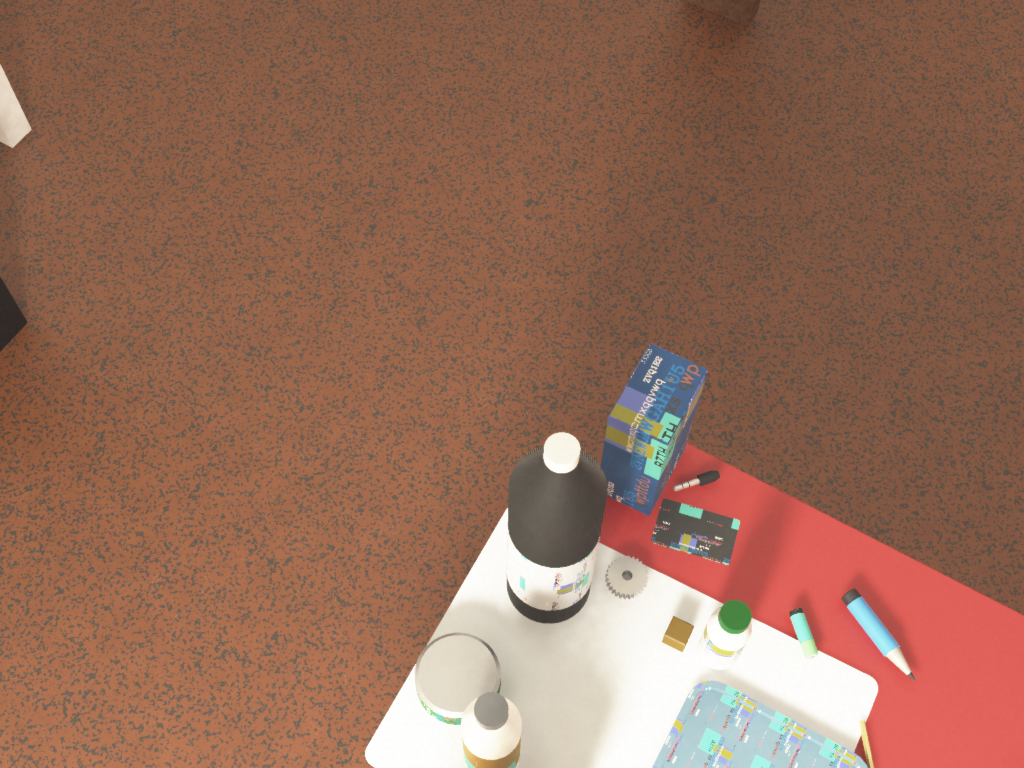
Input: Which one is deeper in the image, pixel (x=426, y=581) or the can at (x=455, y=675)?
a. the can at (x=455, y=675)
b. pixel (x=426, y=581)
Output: b
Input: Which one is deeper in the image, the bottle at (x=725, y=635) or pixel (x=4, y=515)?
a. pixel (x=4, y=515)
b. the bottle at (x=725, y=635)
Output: a
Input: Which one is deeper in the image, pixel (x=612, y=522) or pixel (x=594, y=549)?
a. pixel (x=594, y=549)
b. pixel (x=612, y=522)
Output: b
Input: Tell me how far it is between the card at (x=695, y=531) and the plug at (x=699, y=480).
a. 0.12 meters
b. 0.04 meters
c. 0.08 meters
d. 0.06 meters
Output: d
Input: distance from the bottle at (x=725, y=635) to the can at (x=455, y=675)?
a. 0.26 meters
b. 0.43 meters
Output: a
